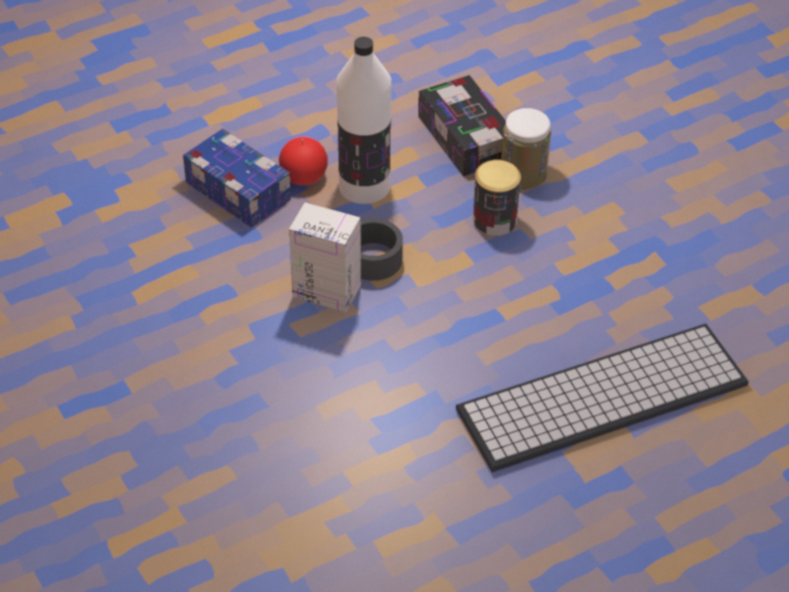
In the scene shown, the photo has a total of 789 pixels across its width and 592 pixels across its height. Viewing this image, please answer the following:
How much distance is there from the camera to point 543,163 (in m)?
2.852

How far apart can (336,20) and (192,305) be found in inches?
30.11

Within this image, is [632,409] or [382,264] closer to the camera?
[632,409]

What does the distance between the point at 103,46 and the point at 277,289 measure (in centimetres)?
70.9

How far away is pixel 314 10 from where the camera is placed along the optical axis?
3.215 meters

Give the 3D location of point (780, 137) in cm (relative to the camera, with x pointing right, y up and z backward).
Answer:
(68.3, 28.0, -298.1)

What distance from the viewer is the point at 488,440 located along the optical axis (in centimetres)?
249.7

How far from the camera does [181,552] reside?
2.375 meters

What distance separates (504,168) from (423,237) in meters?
0.178

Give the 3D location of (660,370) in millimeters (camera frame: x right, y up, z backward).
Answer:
(408, -114, -2589)

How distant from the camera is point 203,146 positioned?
285.4 cm

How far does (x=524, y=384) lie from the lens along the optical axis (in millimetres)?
2572

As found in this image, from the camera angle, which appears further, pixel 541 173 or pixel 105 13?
pixel 105 13

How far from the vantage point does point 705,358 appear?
2606 millimetres

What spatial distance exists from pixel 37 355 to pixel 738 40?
1.435 meters

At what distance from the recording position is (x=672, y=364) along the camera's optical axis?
259.7cm

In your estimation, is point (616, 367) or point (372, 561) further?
point (616, 367)
